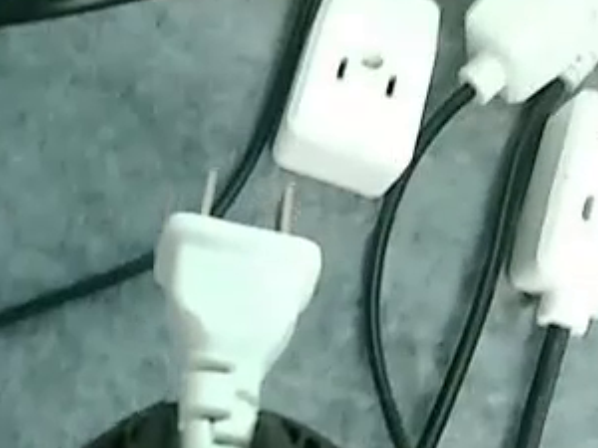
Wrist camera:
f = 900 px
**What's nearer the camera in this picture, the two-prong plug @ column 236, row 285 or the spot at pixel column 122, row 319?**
The two-prong plug @ column 236, row 285 is the nearer one.

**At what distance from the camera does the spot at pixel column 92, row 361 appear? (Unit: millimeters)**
Its depth is about 191 millimetres.

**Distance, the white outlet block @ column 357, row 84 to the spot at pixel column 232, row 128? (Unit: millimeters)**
Close to 32 millimetres.

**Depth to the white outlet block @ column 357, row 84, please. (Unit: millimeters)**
Around 205 millimetres.

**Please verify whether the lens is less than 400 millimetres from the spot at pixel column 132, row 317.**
Yes.

